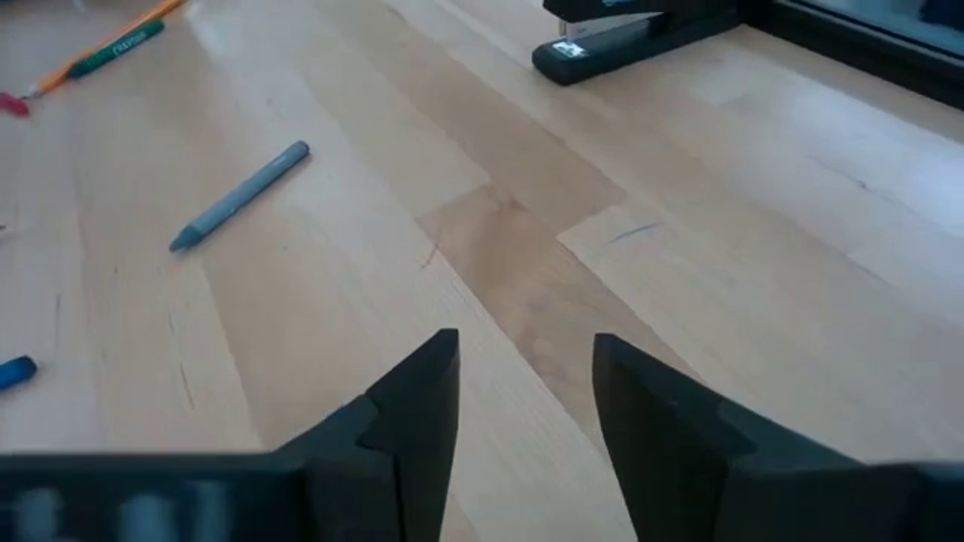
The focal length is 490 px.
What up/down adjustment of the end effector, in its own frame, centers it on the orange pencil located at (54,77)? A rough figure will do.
Just 61 millimetres up.
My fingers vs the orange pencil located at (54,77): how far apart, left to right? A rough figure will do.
Probably 302 millimetres to the left.
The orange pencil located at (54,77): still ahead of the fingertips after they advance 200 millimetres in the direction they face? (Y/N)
Y
